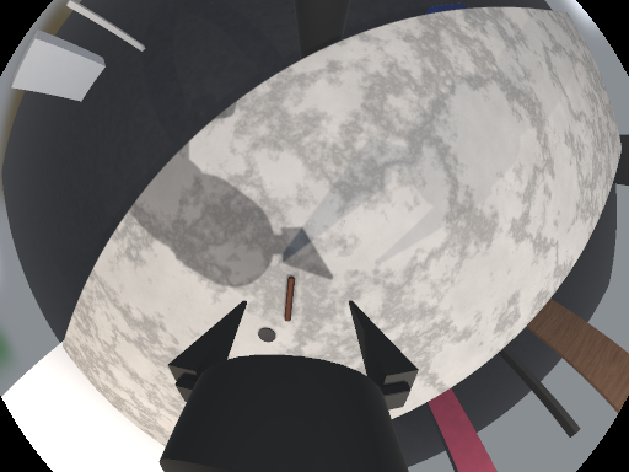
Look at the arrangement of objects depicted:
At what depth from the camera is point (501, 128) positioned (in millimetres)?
169

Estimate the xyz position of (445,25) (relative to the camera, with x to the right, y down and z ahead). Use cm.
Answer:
(15.6, -25.2, 13.9)

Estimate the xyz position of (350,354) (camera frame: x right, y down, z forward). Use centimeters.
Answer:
(4.3, 14.0, 23.1)

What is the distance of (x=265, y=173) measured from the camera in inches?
7.28

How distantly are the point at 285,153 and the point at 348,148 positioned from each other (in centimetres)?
5.5

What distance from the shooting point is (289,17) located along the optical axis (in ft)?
2.560

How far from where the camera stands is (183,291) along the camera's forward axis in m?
0.212

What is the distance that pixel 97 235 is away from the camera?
1.057 meters

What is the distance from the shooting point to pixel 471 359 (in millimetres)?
245

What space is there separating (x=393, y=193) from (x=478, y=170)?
4.28 inches

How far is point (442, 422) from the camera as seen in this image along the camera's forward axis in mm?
648

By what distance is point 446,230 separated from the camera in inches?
7.76

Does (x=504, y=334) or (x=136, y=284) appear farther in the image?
(x=504, y=334)

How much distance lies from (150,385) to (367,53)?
1.952ft

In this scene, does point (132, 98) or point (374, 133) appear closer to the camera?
point (374, 133)

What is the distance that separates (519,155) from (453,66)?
0.442 feet

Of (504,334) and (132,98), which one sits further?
(132,98)
